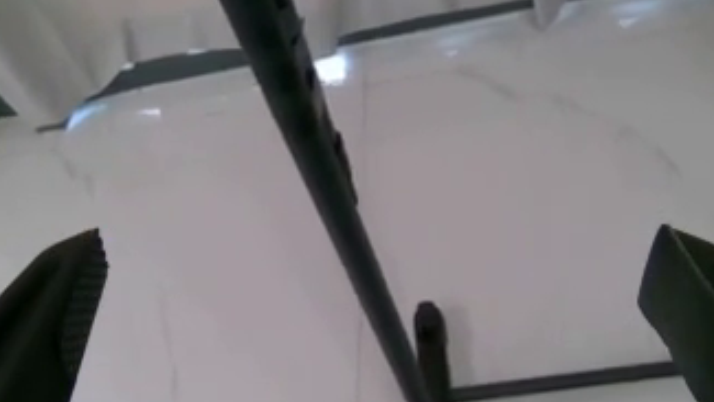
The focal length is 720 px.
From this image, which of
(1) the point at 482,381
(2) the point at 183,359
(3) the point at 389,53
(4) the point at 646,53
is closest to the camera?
(1) the point at 482,381

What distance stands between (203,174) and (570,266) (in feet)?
2.106

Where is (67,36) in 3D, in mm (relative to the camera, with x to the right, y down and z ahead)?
(-554, -314, 1371)

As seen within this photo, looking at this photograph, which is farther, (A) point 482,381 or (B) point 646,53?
(B) point 646,53

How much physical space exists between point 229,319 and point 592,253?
0.515 m

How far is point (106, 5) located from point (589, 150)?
903mm

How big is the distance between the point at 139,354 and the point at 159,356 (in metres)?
0.035

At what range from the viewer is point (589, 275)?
0.942 metres

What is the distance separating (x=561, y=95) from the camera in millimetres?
1167

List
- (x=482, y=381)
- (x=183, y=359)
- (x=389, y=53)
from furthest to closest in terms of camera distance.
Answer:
1. (x=389, y=53)
2. (x=183, y=359)
3. (x=482, y=381)

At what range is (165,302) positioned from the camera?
3.564 feet

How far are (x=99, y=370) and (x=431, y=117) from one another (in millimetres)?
660

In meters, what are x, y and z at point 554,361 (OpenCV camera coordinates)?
(0.242, 0.197, 0.873)

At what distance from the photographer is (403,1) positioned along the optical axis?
4.342 ft

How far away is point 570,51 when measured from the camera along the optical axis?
122.5 cm

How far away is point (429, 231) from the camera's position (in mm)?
1055

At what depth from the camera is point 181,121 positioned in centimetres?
136.1

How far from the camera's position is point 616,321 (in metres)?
0.891

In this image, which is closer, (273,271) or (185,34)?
(273,271)

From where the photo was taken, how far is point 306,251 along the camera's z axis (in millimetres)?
1087

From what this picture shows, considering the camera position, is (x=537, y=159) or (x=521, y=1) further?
(x=521, y=1)

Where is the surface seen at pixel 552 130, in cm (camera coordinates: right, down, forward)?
(29.8, -10.5, 112.4)

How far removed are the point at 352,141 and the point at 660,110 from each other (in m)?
0.469
